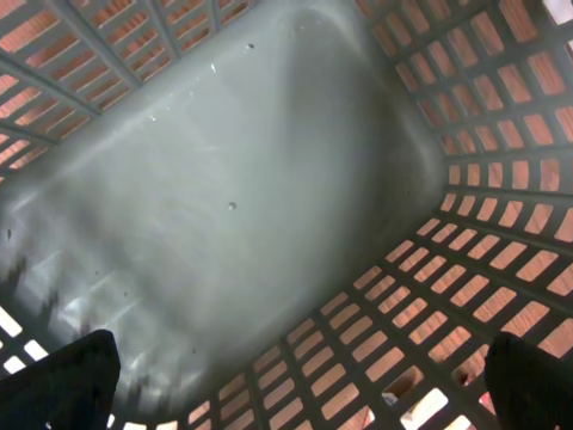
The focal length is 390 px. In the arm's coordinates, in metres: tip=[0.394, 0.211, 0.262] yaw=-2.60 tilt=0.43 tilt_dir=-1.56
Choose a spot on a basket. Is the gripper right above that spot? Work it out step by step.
Basket: at (487, 240)
Spot straight below the gripper: (236, 234)
Offset right in the image ≈ 0.167 m
Offset up in the image ≈ 0.002 m
Image right, in the arm's axes = (cos(yaw), sin(yaw)) = (cos(-2.60), sin(-2.60)) = (-0.857, -0.516)
Image up, in the arm's axes = (-sin(yaw), cos(yaw)) = (0.516, -0.857)
Move = offset right · image right + offset up · image up = 0.167 · (-0.857, -0.516) + 0.002 · (0.516, -0.857) = (-0.142, -0.088) m
Target = tip + move = (0.394, 0.211) + (-0.142, -0.088) = (0.252, 0.123) m
Length of the move = √((-0.142)² + (-0.088)²) = 0.167 m
Lined up (within 0.02 m)? 0.167 ≥ 0.02, so no
